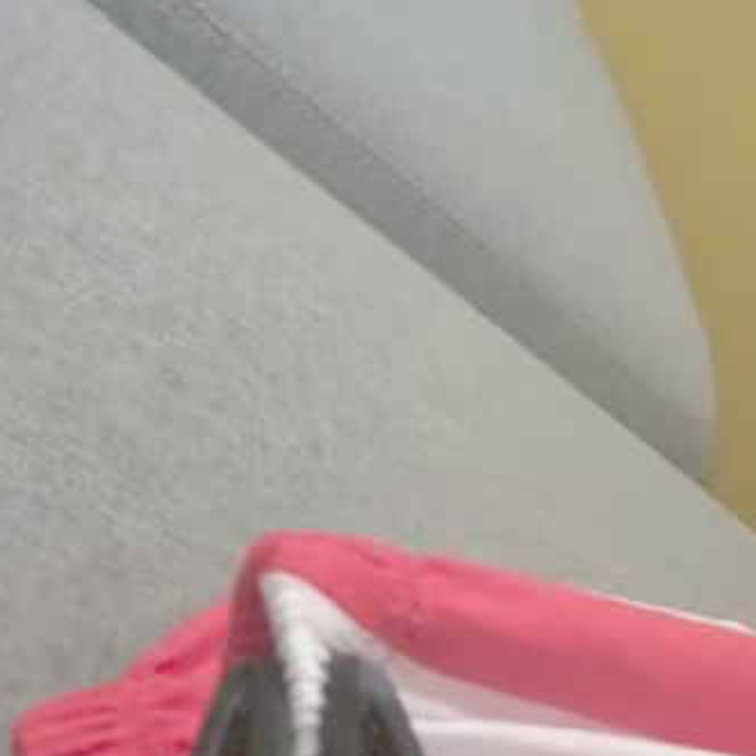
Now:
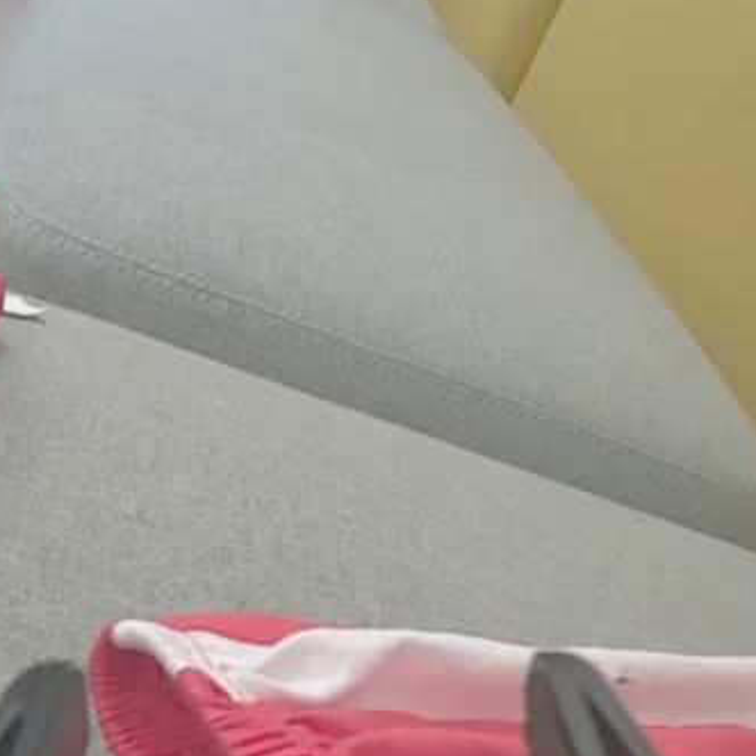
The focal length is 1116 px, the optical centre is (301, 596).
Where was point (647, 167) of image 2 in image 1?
[670, 47]
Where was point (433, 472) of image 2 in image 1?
[412, 293]
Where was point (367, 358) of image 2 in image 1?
[350, 148]
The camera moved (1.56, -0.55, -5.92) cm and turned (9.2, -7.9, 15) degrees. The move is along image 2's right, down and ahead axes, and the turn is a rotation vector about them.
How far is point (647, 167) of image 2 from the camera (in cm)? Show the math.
Same point in image 1: (670, 47)
Lens distortion: too large to triangulate
Depth: about 111.9 cm
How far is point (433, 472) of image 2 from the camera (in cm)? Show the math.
Same point in image 1: (412, 293)
Lens distortion: small
Corrected for the turn = (412, 293) rotated by (-9.2, 7.9, -15) degrees = (504, 436)
Parallax in x = 504 - 433 = 71 px
Pixels from centre = 504 - 301 = 203 px
Depth = (focal length * move right - pixels from centre * move ahead) / parallax = (1116 * 1.56 - 203 * (-5.92)) / 71 = (1740.96 - (-1201.76)) / 71 = 2942.72 / 71 = 41.4 cm
